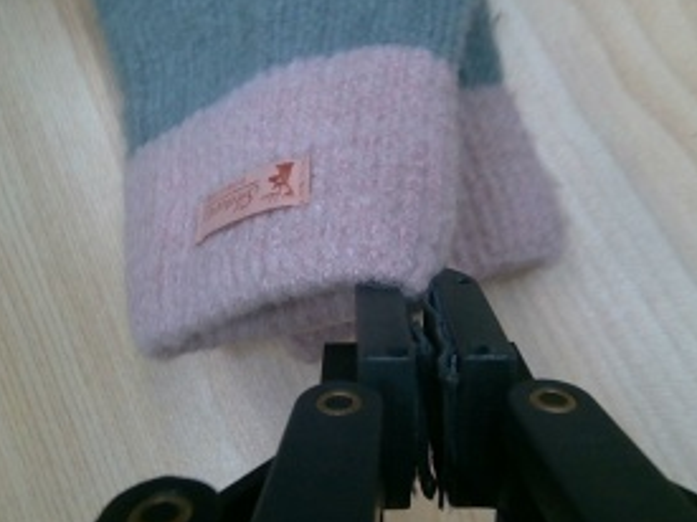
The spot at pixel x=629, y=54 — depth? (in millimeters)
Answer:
162
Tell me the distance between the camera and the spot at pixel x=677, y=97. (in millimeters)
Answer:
159
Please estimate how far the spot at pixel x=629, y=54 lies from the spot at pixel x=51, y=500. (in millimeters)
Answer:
209
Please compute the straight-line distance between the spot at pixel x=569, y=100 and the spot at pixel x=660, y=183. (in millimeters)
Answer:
36
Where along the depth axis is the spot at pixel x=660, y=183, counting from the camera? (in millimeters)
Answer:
155
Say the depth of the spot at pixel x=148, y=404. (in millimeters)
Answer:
154
